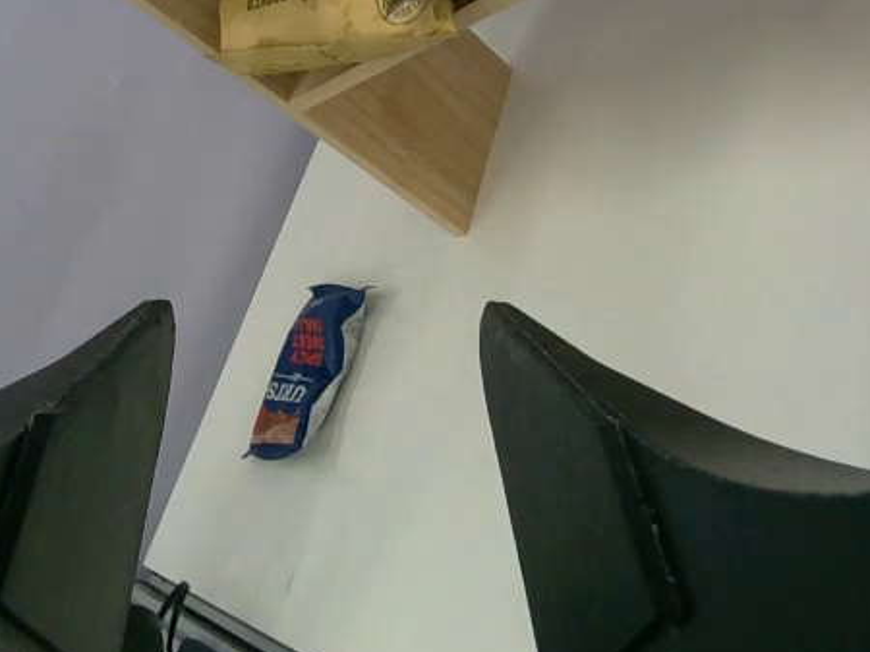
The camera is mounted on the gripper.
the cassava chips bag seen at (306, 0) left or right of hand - left
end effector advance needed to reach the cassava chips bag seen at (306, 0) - 14 inches
